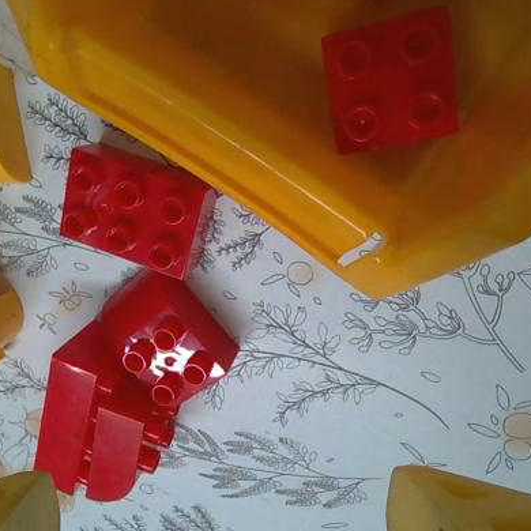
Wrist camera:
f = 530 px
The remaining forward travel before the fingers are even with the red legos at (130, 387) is 0.095 m.
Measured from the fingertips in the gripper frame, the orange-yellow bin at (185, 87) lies 0.008 m to the left, 0.061 m up and 0.075 m forward.
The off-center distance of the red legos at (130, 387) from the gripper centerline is 0.033 m to the left.
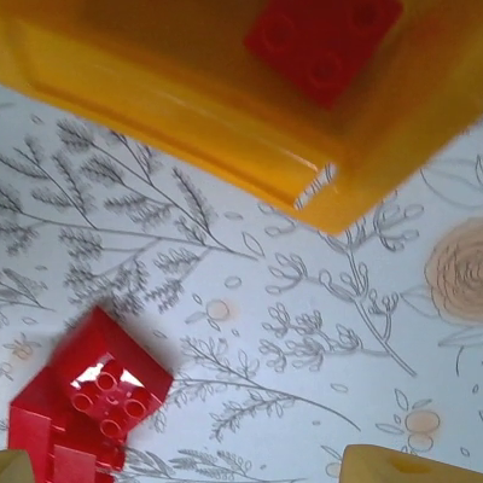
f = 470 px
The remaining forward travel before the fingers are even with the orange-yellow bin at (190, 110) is 0.065 m.
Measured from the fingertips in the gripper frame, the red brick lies 0.038 m to the right, 0.079 m up and 0.076 m forward.
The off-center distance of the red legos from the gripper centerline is 0.040 m to the left.
